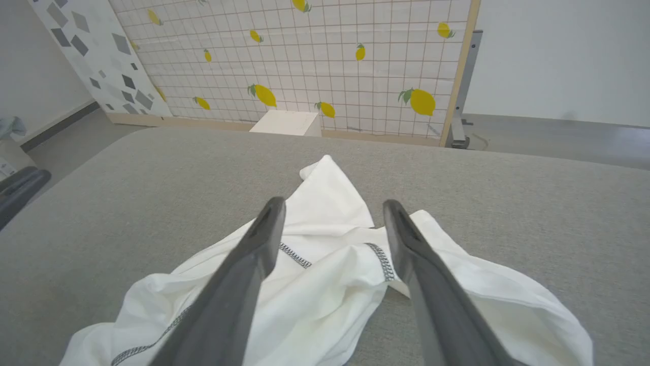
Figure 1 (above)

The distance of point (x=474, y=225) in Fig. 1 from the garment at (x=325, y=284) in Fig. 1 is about 18.8 centimetres.
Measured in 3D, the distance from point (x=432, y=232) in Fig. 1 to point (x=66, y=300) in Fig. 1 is 40.3 centimetres.
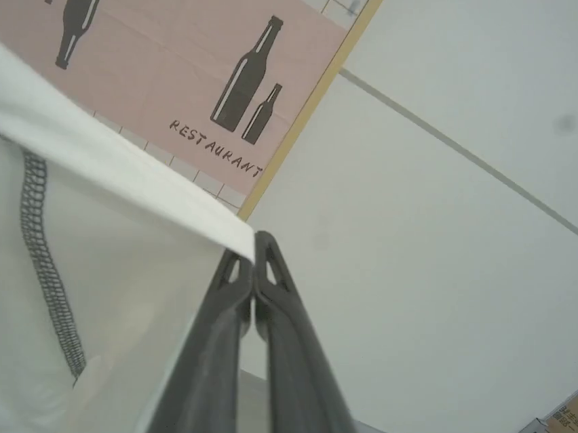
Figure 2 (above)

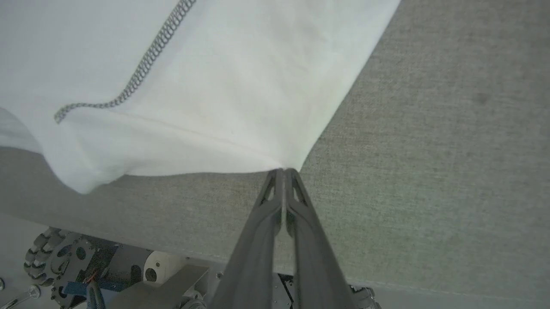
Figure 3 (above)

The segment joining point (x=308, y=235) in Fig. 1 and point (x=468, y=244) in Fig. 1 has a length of 16.6 centimetres.
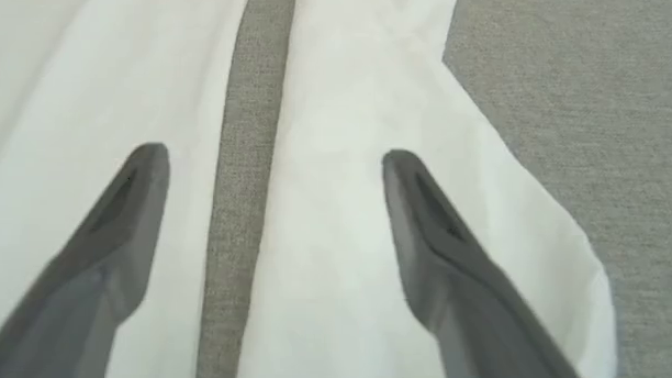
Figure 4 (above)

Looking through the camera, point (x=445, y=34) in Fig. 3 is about 9.0 centimetres away.
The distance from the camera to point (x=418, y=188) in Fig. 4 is 9.8 centimetres.
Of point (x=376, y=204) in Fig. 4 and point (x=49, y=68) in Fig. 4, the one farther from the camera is point (x=49, y=68) in Fig. 4.
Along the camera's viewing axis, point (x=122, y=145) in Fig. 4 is 17.0 centimetres out.
